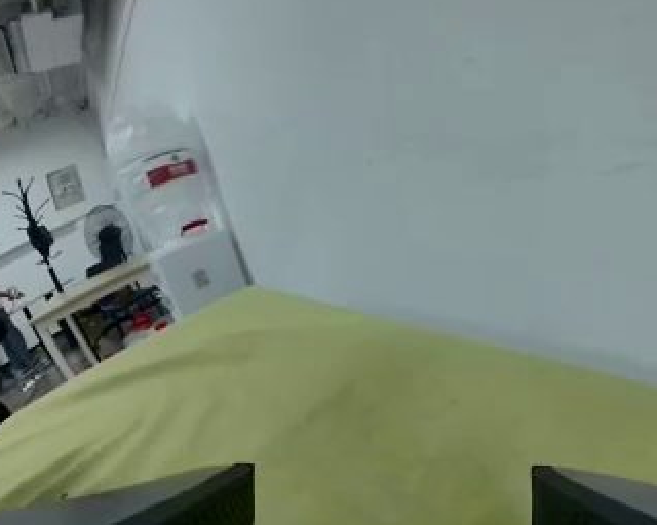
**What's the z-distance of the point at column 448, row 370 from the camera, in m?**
0.224 meters

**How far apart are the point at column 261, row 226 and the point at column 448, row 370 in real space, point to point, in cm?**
80.8 centimeters

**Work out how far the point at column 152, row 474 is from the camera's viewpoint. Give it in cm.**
20.5 centimeters

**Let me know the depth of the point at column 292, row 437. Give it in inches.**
8.1 inches

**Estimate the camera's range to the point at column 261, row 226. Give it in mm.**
951 millimeters

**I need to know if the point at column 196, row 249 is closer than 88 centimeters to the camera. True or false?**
false

